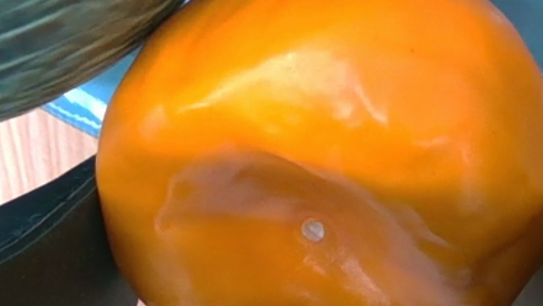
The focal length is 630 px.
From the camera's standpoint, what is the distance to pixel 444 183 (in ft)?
0.29

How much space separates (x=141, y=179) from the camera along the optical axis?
99 mm

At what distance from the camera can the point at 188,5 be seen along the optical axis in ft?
0.34

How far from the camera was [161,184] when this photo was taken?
0.10 meters

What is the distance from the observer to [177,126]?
92mm

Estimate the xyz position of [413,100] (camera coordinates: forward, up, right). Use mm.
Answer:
(85, 7, 20)

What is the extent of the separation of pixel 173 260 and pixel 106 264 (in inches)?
0.90

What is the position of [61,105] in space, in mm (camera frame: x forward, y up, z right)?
(178, 14, -58)

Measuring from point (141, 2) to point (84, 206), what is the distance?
0.04 m

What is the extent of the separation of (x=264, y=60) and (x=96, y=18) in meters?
0.03

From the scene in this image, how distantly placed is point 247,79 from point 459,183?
0.109ft

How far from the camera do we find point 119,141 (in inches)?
3.99

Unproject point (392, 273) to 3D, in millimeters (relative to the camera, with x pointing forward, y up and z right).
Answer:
(97, -18, 19)

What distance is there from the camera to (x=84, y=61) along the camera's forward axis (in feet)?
0.33

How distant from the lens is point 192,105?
0.297ft

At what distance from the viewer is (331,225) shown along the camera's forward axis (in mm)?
96

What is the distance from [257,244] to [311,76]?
2.9 cm
